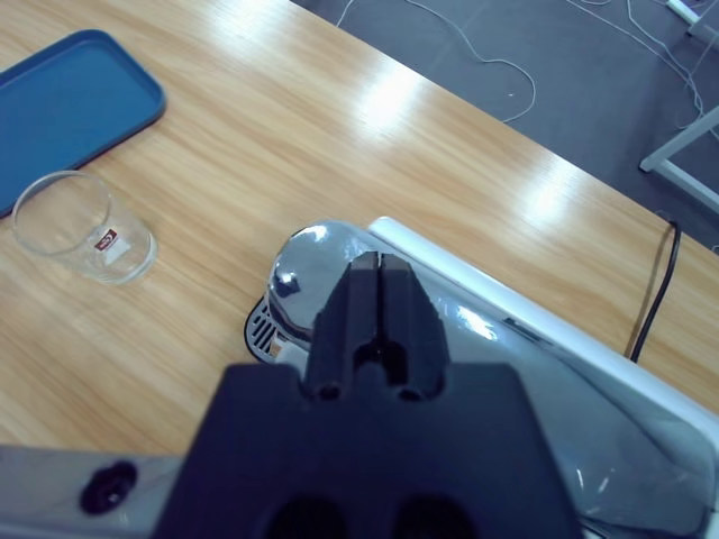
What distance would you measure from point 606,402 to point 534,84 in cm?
185.4

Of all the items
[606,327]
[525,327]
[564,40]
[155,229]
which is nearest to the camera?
[525,327]

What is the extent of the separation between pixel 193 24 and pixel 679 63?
252.5cm

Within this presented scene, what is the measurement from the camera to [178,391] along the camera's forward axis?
0.29 meters

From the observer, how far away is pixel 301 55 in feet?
1.41

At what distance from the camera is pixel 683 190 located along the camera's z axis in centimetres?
147.0

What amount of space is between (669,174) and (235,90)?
6.004ft

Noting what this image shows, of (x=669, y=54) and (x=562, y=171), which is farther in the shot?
(x=669, y=54)

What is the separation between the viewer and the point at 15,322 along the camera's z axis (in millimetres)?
290

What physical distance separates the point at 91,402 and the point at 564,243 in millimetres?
506

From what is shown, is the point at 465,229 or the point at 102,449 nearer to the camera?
the point at 102,449

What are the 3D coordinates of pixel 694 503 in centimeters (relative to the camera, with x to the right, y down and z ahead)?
(10.7, 7.2, 10.3)

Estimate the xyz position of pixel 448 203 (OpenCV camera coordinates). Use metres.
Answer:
(0.094, -0.096, 0.392)

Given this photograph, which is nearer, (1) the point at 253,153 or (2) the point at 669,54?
(1) the point at 253,153

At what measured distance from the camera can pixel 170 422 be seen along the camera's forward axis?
284 mm

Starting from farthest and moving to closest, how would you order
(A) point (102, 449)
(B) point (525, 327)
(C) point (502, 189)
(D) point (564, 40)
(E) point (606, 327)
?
(D) point (564, 40)
(C) point (502, 189)
(E) point (606, 327)
(A) point (102, 449)
(B) point (525, 327)

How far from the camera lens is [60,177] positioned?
25.8 centimetres

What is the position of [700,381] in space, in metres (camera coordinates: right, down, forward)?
(0.371, 0.108, 0.363)

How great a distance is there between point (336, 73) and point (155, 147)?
0.24 m

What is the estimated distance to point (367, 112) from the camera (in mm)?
417

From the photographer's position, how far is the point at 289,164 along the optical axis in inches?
14.92

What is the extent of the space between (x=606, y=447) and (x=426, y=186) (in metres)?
0.33

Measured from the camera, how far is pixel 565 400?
112 millimetres
